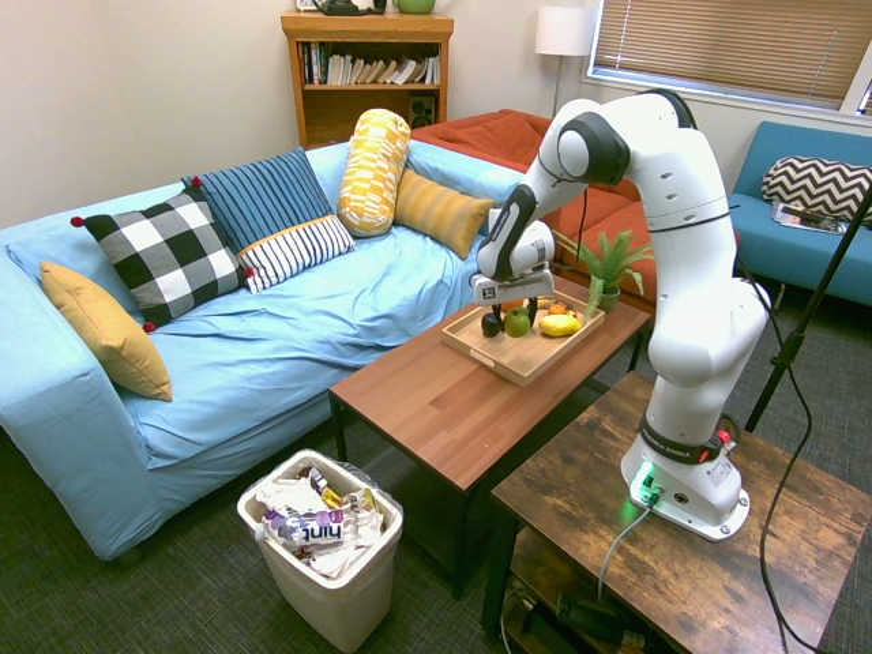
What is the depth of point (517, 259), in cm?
112.8
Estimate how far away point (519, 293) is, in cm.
134.0
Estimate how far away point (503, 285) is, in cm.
132.8
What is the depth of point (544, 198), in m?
0.996
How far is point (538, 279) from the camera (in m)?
1.327
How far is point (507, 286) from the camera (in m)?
1.331
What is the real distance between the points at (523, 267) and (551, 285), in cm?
20.3
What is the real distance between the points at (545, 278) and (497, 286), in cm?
11.7
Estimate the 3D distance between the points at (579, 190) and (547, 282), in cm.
37.0
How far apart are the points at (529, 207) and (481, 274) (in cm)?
32.9
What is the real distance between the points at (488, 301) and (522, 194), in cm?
38.3
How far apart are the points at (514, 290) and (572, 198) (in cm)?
36.7
